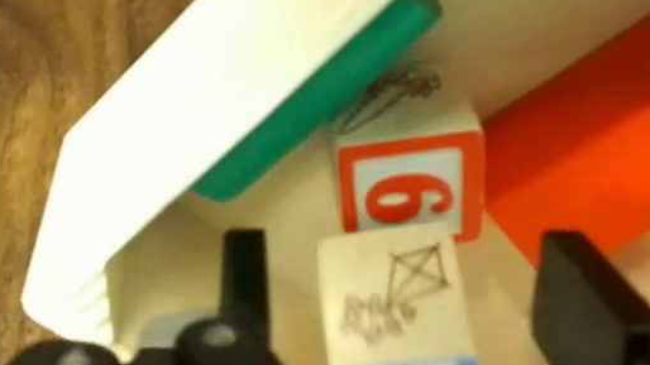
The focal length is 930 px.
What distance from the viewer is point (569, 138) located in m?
0.199

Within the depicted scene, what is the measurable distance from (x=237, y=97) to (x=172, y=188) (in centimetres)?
1.9

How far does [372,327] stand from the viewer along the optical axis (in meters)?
0.194

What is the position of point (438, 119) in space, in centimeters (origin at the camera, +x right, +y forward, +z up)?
(2.3, 19.7, 1.3)

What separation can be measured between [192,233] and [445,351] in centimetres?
6.6

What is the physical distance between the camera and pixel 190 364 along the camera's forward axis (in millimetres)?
117

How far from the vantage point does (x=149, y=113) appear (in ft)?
0.589

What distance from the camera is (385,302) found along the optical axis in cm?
19.7

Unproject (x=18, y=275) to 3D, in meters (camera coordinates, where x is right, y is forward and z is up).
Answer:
(-0.083, 0.242, -0.025)

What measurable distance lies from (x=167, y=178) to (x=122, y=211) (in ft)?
0.040

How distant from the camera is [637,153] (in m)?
0.195

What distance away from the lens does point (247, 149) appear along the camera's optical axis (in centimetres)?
19.3

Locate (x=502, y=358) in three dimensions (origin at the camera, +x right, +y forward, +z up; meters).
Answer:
(0.042, 0.229, -0.042)

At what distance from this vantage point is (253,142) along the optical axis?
192mm

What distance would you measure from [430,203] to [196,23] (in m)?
0.064

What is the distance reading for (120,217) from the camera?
0.159m

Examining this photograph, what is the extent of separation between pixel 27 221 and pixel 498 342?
0.122 metres
